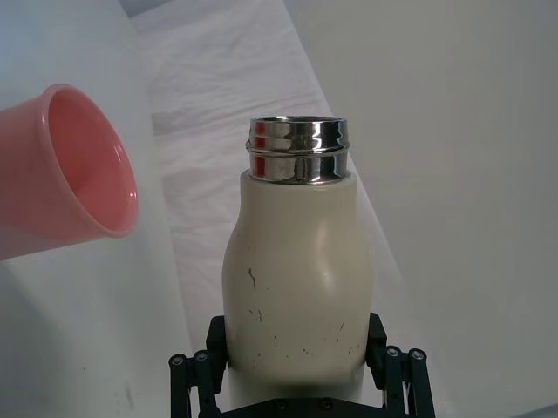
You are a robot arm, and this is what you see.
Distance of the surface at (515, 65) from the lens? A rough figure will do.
~77 cm
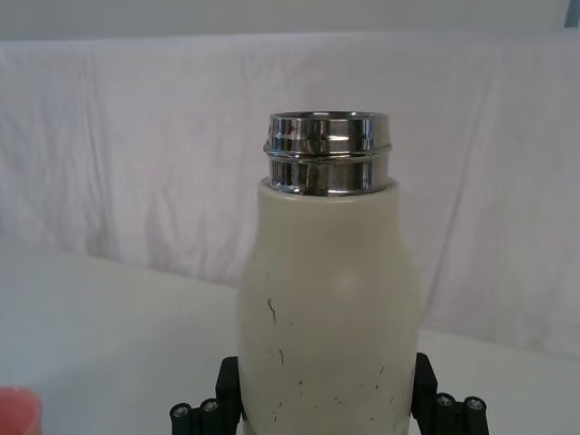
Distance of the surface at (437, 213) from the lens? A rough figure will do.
~46 cm
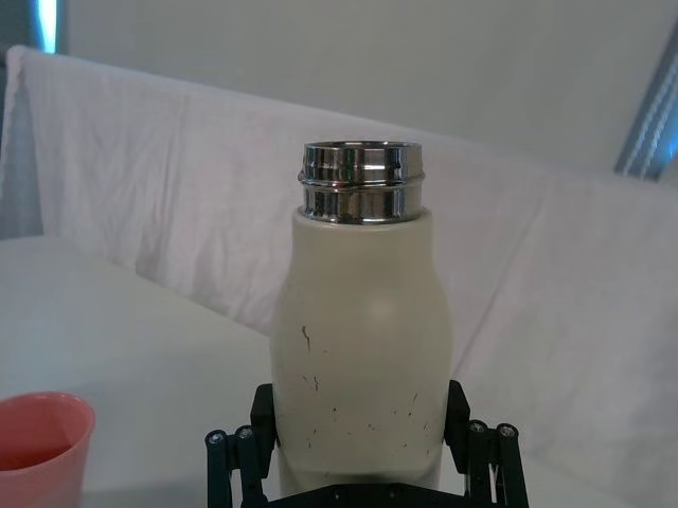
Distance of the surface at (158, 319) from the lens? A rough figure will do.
~55 cm
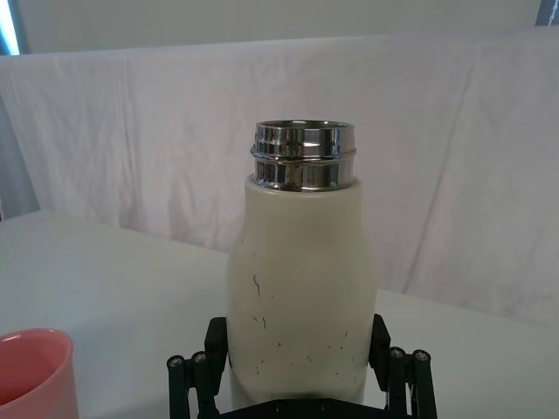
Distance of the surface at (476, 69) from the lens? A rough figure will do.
~38 cm
